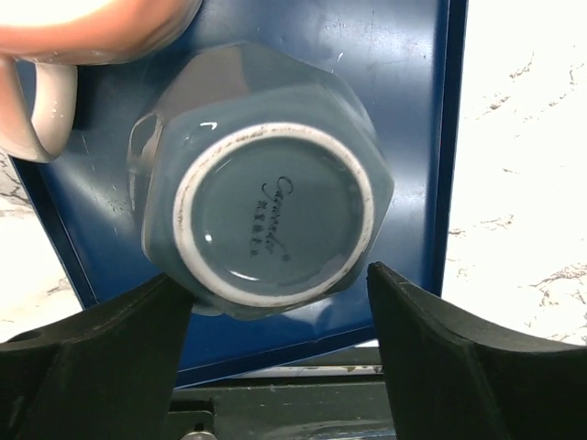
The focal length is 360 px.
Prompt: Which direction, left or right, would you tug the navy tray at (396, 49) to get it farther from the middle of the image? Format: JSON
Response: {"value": "right"}

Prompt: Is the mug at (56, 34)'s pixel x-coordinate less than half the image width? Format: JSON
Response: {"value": "yes"}

